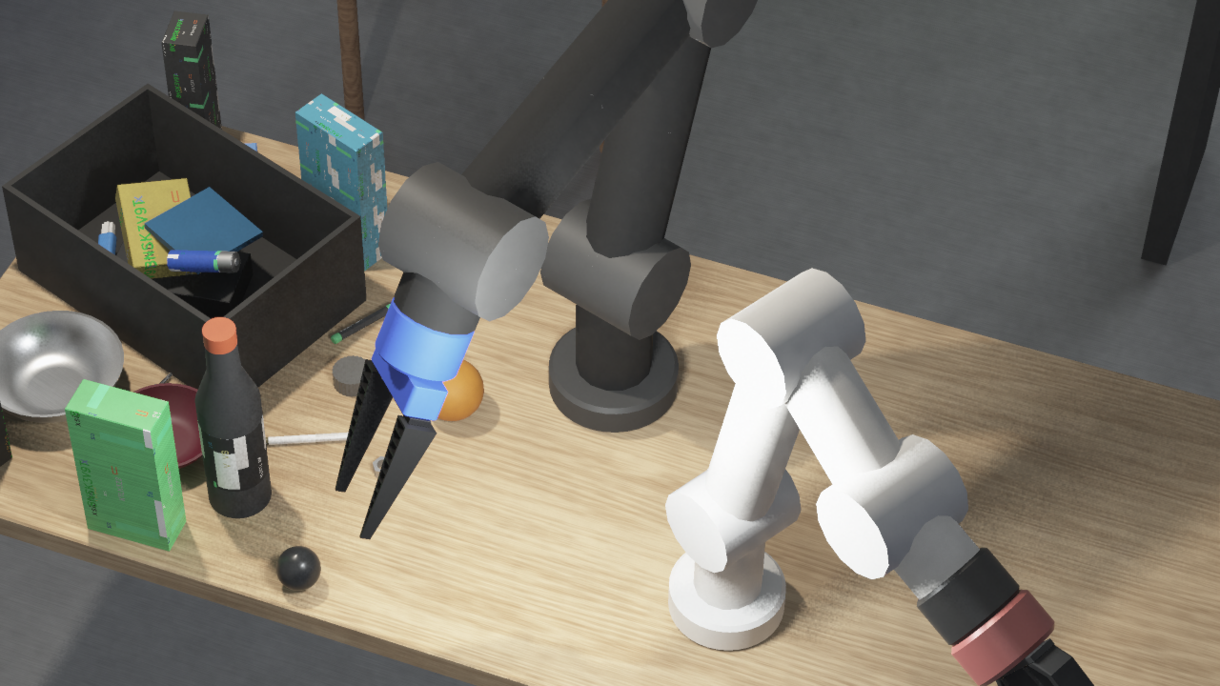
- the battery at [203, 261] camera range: 2.77 m
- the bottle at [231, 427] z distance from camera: 2.59 m
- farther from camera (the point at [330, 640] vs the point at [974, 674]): the point at [330, 640]
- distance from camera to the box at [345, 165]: 2.81 m
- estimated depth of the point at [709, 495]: 2.48 m
